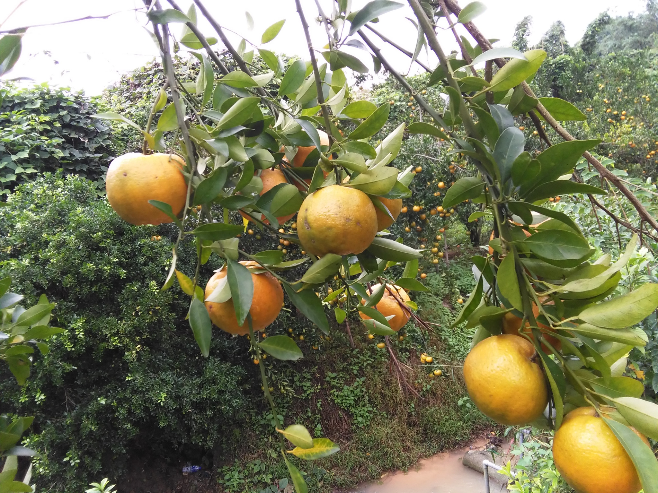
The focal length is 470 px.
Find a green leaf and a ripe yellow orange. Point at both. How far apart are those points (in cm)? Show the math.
Green leaf: at (607, 334), depth: about 35.1 cm
Ripe yellow orange: at (506, 379), depth: about 37.7 cm
Difference in the image plane: about 7.8 cm
Depth difference = 37.7 - 35.1 = 2.6 cm
Straight-line distance = sqrt(difference in the image plane^2 + depth difference^2) = sqrt(7.8^2 + 2.6^2) = 8.2 cm
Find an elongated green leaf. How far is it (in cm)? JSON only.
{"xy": [561, 190], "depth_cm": 38.9}
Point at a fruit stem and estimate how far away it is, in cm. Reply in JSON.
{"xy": [265, 382], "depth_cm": 41.0}
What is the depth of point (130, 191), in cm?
41.8
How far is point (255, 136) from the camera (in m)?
0.472
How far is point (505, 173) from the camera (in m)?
0.395
